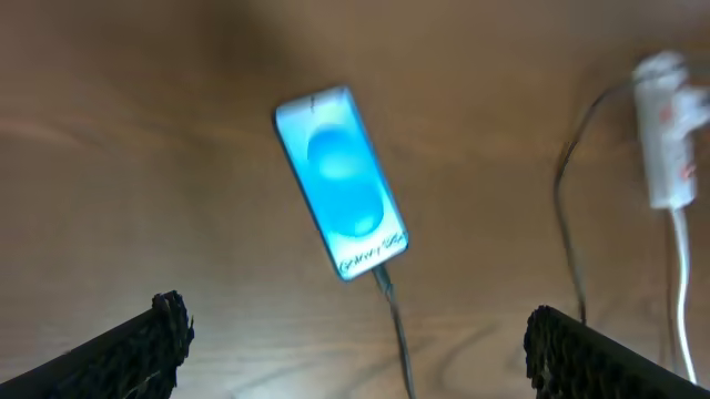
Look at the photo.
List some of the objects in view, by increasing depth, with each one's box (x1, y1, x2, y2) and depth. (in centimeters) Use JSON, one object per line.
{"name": "smartphone", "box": [275, 86, 408, 280], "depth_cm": 31.4}
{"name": "black charging cable", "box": [373, 264, 416, 399], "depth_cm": 33.1}
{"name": "white power strip", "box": [635, 52, 710, 383], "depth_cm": 45.5}
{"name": "white power cord", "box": [669, 207, 697, 385], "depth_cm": 51.0}

